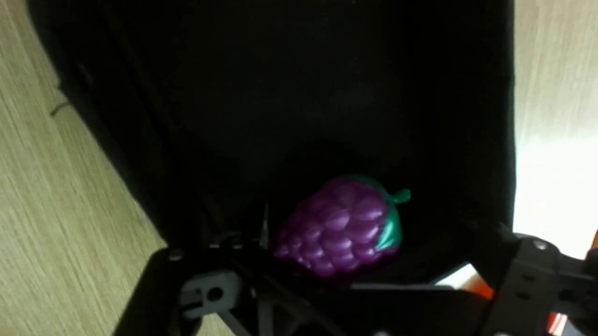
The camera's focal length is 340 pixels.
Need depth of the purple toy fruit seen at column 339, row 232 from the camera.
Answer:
16.6cm
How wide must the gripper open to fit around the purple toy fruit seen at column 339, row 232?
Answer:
5.6cm
